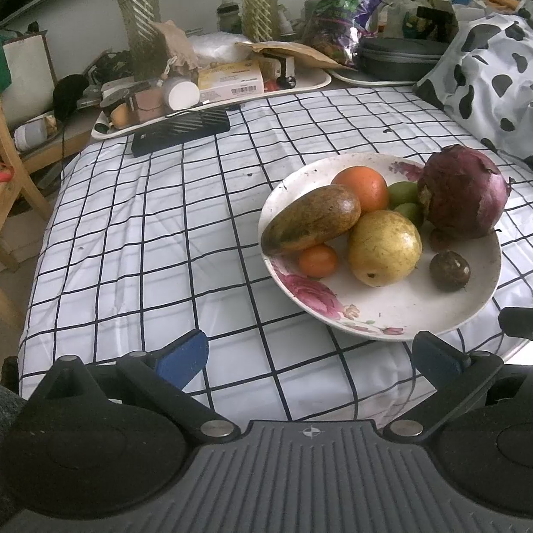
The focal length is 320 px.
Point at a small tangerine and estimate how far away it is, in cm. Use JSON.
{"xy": [318, 260], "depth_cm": 23.5}
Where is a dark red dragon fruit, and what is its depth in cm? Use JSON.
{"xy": [462, 191], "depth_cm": 21.1}
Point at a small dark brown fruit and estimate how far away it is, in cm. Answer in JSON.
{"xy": [450, 271], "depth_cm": 23.0}
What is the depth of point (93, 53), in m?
0.718
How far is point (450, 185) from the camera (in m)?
0.217
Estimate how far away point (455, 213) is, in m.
0.218
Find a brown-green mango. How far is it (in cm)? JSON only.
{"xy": [311, 225], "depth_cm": 21.5}
